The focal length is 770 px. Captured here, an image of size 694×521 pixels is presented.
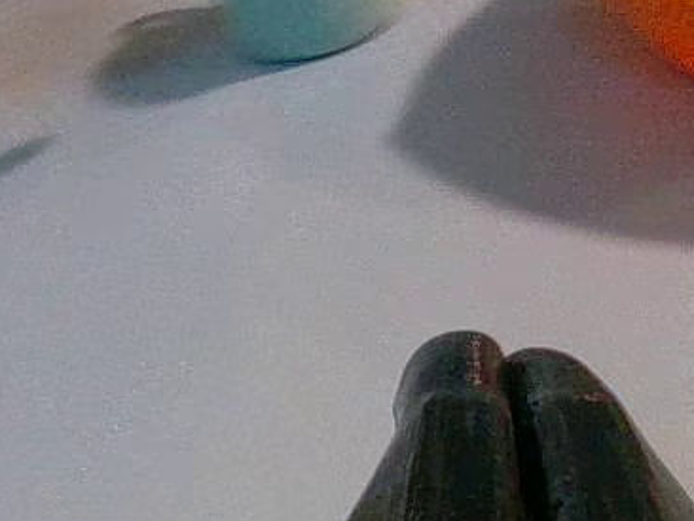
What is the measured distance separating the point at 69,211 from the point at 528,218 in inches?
6.88

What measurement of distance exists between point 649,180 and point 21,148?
26.3 centimetres

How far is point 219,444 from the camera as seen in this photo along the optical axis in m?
0.197

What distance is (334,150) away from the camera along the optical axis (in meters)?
0.286

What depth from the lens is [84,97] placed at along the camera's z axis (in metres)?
0.375

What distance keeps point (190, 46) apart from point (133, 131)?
0.071 m

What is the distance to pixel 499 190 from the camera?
0.797ft

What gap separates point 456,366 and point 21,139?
12.69 inches

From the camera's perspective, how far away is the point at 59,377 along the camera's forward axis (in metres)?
0.234

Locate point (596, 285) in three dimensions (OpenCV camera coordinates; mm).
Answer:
(67, 7, 202)

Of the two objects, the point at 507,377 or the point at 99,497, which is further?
the point at 99,497

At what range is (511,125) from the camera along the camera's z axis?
0.874 ft

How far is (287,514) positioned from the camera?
176 mm

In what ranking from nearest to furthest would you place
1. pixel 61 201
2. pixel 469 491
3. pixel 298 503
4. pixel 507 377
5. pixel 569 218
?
pixel 469 491 → pixel 507 377 → pixel 298 503 → pixel 569 218 → pixel 61 201

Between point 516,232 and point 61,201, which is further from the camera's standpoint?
point 61,201

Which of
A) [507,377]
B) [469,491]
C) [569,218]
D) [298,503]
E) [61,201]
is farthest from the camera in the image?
[61,201]

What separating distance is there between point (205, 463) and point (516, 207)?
0.117m

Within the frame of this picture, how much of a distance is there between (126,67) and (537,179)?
0.229 metres

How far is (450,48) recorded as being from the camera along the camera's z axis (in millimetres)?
318

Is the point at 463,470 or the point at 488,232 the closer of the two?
the point at 463,470

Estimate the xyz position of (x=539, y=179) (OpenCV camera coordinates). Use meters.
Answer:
(0.061, -0.026, 0.241)

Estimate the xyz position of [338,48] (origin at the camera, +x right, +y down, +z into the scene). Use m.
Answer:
(-0.003, -0.091, 0.344)

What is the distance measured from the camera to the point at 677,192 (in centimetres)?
22.0
